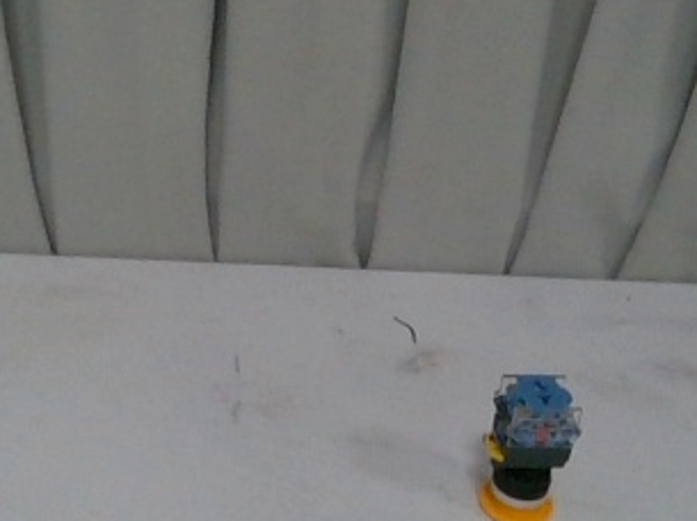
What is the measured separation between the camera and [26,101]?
0.627 meters

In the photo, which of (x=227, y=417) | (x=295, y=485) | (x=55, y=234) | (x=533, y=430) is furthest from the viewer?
(x=55, y=234)

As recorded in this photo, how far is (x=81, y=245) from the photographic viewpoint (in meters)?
0.692

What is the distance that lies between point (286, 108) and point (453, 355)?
20.4cm

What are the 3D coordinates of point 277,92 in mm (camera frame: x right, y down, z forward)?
(-49, -114, 628)

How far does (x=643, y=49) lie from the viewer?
2.061 ft

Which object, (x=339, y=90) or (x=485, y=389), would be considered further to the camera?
(x=339, y=90)

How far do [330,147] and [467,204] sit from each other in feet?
0.366

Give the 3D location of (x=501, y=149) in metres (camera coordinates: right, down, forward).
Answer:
(0.106, -0.077, 0.659)

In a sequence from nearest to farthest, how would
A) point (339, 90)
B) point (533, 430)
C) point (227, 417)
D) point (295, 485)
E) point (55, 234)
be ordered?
point (533, 430)
point (295, 485)
point (227, 417)
point (339, 90)
point (55, 234)

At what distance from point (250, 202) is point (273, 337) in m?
0.113

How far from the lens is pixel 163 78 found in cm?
61.7

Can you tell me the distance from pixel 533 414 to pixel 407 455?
0.353 feet

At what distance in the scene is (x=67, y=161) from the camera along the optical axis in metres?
0.648

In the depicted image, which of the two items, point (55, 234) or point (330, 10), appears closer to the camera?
point (330, 10)

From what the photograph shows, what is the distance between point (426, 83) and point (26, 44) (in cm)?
26.9

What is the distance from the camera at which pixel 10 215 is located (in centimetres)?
66.9

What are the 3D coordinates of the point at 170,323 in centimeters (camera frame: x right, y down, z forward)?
(-12.5, 4.4, 62.7)

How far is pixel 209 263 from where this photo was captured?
707mm

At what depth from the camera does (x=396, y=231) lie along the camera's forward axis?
2.288ft

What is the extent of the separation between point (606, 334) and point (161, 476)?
34.2 cm

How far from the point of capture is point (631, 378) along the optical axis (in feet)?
2.034

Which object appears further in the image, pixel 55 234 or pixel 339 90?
pixel 55 234
